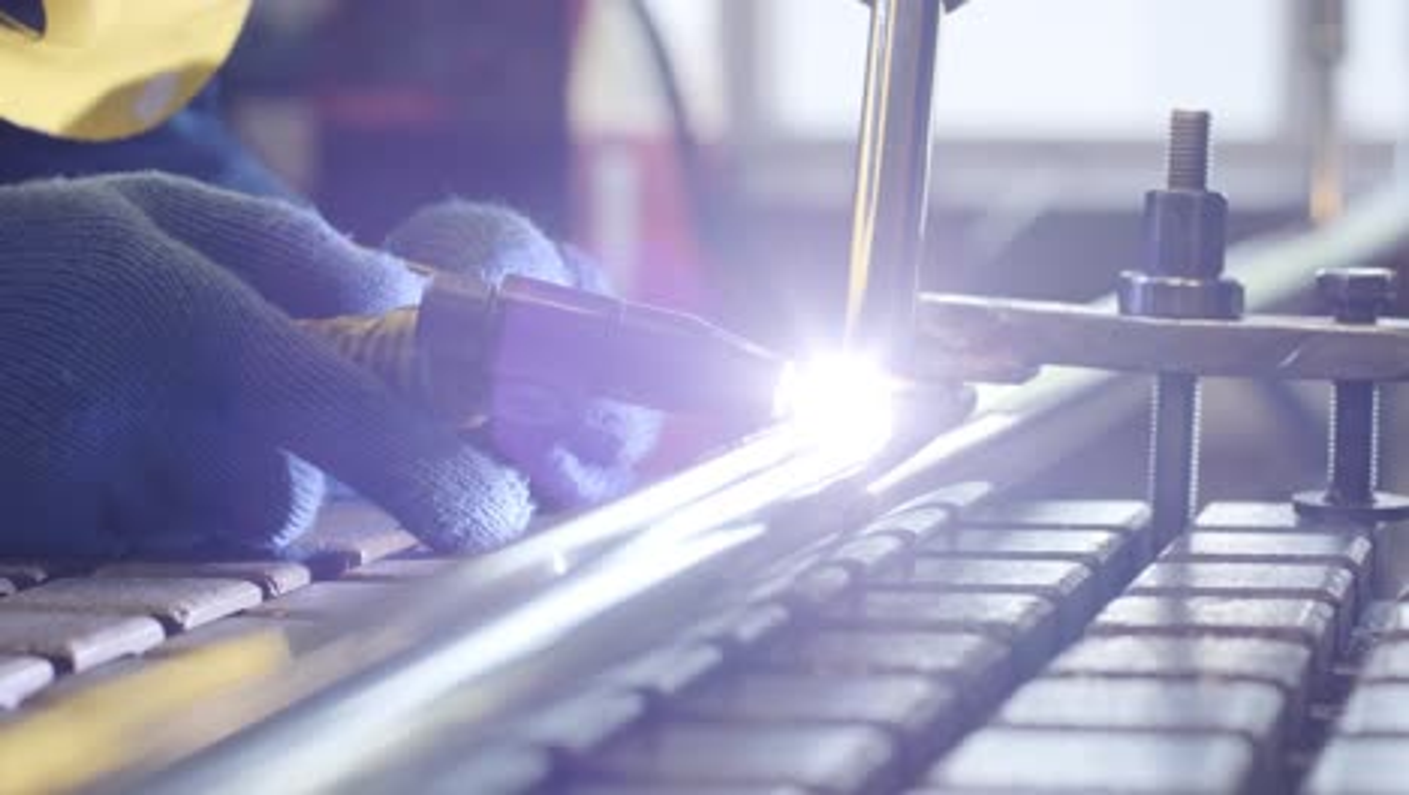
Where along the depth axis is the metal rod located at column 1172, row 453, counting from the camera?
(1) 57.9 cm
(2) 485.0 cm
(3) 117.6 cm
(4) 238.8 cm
(3)

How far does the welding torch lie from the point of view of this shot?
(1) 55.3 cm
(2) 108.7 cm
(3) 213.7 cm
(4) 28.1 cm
(2)

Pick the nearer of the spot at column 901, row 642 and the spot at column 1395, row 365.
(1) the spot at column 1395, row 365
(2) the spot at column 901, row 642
(2)

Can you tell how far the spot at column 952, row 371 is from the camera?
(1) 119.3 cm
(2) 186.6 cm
(1)

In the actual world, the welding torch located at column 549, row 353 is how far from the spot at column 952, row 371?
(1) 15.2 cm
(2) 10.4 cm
(1)

